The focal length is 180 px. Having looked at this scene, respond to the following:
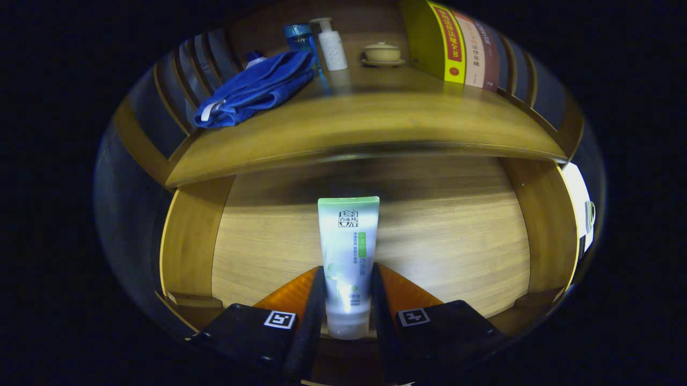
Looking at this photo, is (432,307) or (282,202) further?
(282,202)

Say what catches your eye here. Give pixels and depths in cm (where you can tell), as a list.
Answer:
- white pump bottle (331,46)
- countertop (375,129): 11.6 cm
- small lidded bowl (382,52)
- blue cloth (258,88): 13.6 cm
- tube (349,252)
- drawer (445,224): 19.8 cm

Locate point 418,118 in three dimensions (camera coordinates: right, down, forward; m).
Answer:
(0.056, -0.075, 0.118)

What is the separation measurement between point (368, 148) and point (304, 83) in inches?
7.92

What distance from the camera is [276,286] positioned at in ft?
0.62

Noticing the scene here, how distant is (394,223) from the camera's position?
0.21m

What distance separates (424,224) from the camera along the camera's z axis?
20.2cm

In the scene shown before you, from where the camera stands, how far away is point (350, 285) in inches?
4.41

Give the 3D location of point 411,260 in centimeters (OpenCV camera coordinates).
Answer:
(7.3, 8.0, 18.2)

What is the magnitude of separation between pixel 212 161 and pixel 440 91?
0.882 ft

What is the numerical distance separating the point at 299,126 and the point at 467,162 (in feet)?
0.88

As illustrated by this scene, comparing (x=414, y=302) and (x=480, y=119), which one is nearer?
(x=414, y=302)

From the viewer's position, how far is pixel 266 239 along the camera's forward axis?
0.22 metres

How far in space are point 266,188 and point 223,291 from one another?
0.717 ft

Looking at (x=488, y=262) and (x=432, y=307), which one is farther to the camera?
(x=488, y=262)

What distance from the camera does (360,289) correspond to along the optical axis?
0.367 ft

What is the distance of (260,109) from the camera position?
16.9 cm

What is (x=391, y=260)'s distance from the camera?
18.6 cm
